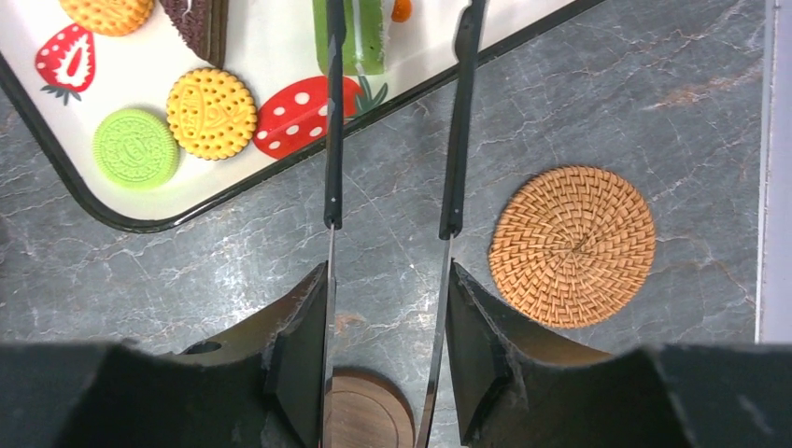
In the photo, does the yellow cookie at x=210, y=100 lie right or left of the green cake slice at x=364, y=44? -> left
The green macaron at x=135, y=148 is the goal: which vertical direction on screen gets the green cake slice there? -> down
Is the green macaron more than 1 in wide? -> yep
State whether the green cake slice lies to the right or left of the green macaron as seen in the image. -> right
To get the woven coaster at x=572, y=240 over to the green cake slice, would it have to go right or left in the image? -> left
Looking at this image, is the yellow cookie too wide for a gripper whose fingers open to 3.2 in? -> nope
